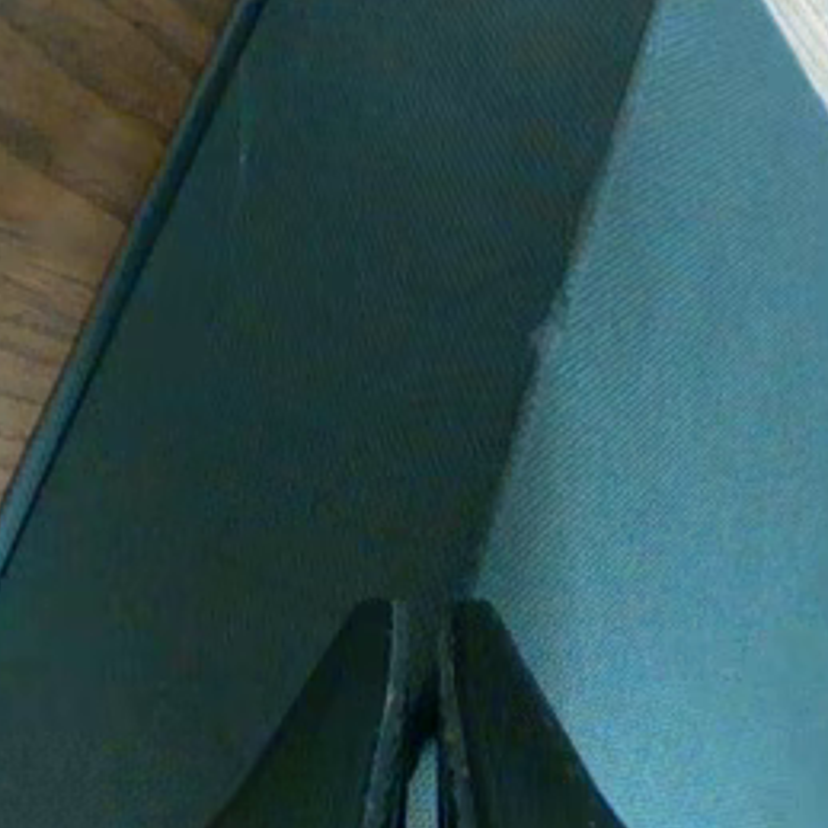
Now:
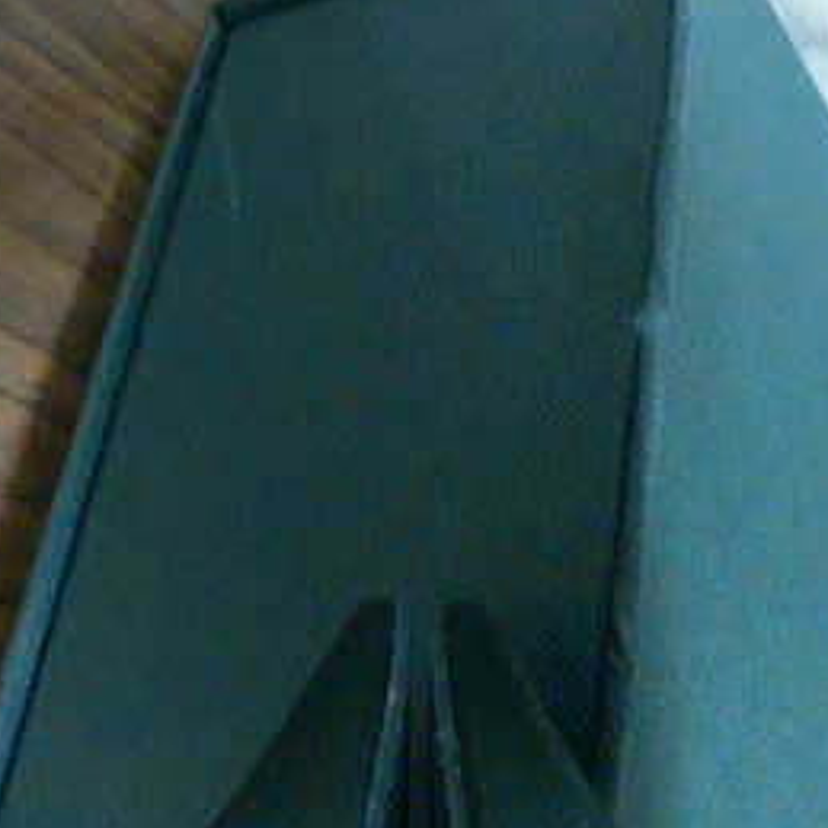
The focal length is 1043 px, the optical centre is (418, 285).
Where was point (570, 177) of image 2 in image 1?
moved
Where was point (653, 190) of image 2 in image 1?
moved
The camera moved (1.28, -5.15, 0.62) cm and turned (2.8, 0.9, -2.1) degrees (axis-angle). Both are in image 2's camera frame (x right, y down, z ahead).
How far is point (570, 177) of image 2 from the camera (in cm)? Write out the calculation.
Match in image 1: it moved, so can't triangulate
Depth ~ 11.2 cm
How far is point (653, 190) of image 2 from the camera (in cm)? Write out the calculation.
Match in image 1: it moved, so can't triangulate
Depth ~ 10.7 cm
